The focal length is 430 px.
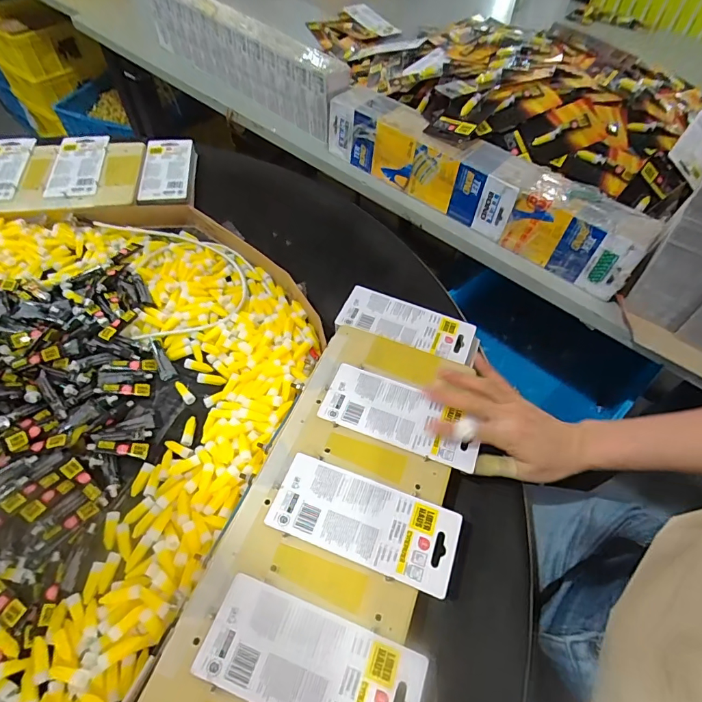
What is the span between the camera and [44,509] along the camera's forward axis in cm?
38.0

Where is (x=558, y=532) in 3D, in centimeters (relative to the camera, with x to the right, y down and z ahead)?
(21.9, 19.2, 45.7)

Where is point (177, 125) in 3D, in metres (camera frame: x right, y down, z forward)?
(-0.498, -0.648, 1.244)

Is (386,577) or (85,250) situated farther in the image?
(85,250)

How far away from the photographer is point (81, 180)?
0.623m

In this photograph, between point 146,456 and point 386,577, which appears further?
point 146,456

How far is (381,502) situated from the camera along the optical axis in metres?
0.381

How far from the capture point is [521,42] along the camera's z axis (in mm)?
736

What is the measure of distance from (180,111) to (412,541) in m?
1.294

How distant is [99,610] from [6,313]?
0.348 m

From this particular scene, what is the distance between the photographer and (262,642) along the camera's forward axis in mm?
317

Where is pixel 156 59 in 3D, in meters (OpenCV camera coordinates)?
(-0.435, -0.651, 0.968)

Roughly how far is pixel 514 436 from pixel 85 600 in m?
0.388

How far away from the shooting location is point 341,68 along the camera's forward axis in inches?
28.05

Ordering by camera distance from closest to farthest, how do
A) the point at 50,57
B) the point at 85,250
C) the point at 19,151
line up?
1. the point at 85,250
2. the point at 19,151
3. the point at 50,57

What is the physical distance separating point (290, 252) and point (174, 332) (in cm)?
20.8

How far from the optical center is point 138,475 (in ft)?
1.357

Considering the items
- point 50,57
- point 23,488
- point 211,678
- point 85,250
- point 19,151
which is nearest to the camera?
point 211,678

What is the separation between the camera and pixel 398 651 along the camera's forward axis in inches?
12.48

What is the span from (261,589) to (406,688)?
0.125 m

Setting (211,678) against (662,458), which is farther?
(662,458)

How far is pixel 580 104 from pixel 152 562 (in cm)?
79.6

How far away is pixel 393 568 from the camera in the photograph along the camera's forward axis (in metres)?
0.351
